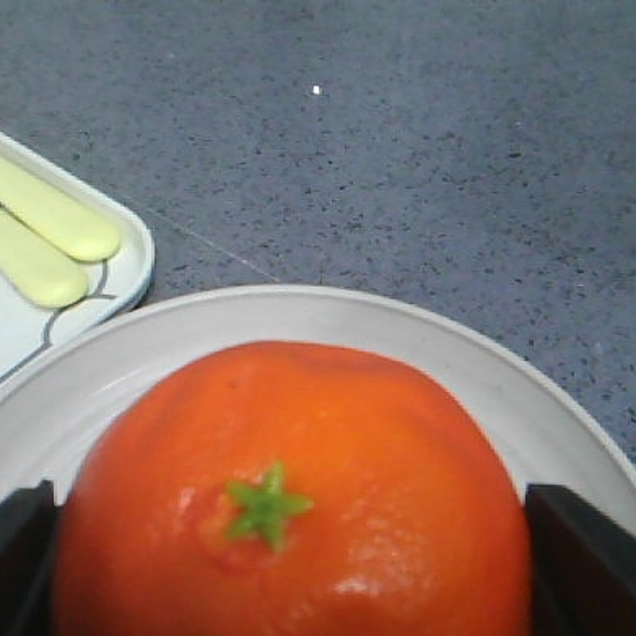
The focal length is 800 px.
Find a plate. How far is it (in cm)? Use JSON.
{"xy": [33, 431], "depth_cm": 22.7}
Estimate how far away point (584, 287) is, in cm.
29.1
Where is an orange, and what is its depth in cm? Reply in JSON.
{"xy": [293, 576], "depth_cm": 8.4}
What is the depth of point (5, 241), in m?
0.289
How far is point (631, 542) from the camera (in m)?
0.090
